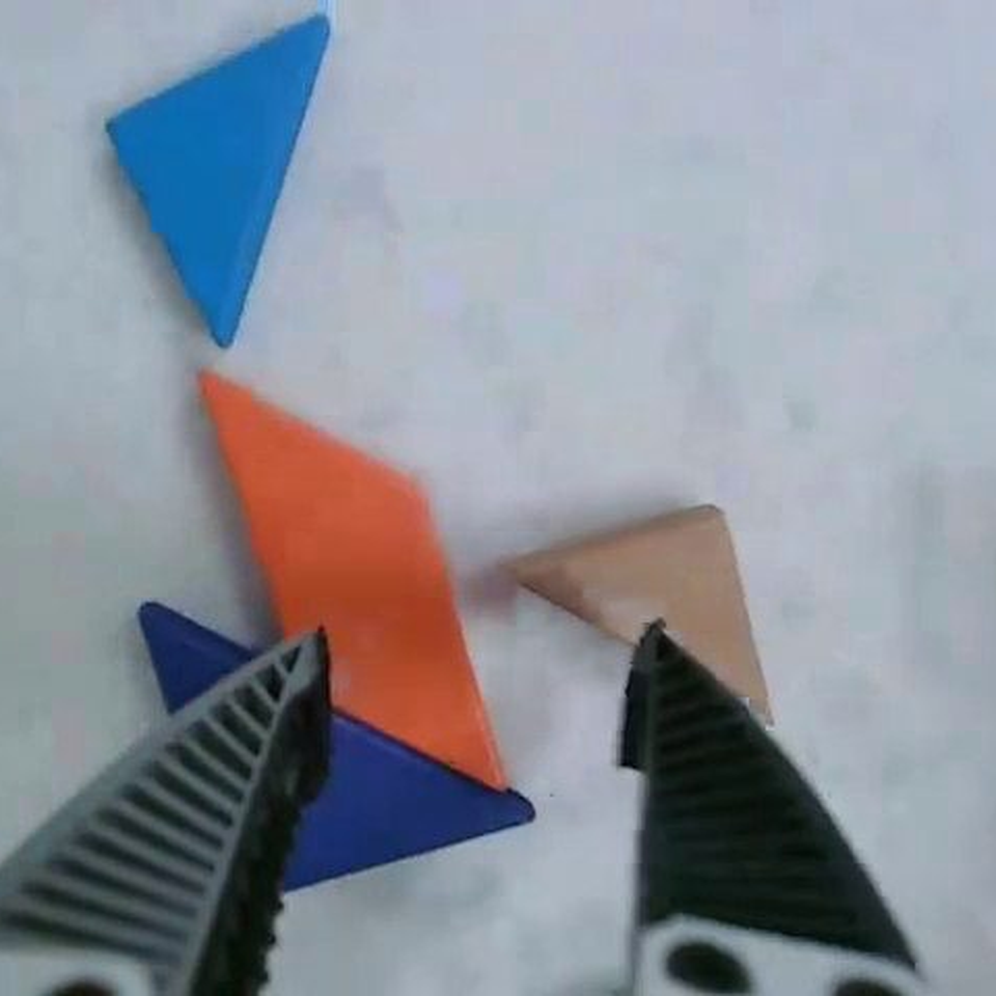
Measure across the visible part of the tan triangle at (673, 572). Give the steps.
Physical span ≈ 2.2 cm
Endpoints: (638, 638), (709, 507)
Span in the image = √((709 − 638)² + (638 − 507)²) = 149 px
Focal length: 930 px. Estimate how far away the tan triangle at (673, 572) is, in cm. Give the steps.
Distance from the camera = focal length × physical span / span in the image = 930 × 2.2 / 149 = 13.7 cm
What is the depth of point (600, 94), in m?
0.135
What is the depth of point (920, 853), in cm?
15.1
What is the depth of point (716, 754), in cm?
10.0
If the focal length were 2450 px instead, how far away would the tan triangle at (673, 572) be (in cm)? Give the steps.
Distance from the camera = focal length × physical span / span in the image = 2450 × 2.2 / 149 = 36.2 cm
